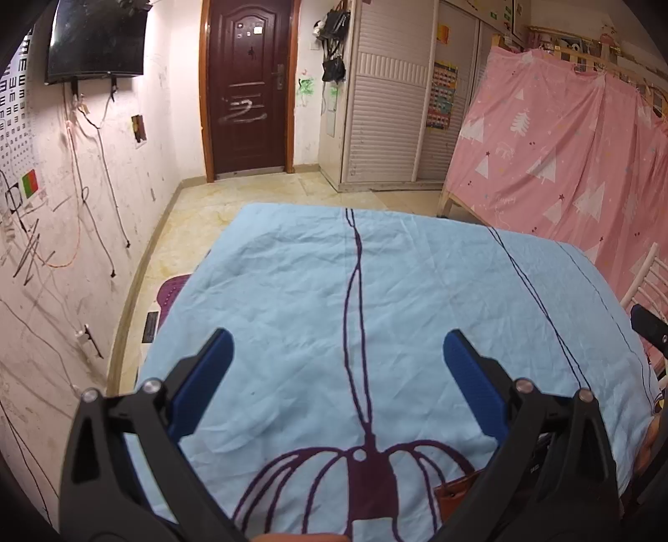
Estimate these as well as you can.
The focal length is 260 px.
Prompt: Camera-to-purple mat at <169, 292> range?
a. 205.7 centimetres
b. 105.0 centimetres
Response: b. 105.0 centimetres

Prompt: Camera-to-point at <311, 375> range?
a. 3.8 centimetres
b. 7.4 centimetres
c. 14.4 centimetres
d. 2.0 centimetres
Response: c. 14.4 centimetres

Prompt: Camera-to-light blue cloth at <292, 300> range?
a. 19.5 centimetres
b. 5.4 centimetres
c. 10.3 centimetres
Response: a. 19.5 centimetres

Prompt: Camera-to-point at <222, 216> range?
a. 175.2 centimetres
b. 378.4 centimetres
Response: a. 175.2 centimetres

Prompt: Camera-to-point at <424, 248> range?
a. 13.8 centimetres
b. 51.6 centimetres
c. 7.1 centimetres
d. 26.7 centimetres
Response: d. 26.7 centimetres

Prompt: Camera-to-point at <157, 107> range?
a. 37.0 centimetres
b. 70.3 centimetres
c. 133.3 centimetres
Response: c. 133.3 centimetres

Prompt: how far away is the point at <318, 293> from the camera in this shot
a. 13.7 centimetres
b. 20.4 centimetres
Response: b. 20.4 centimetres

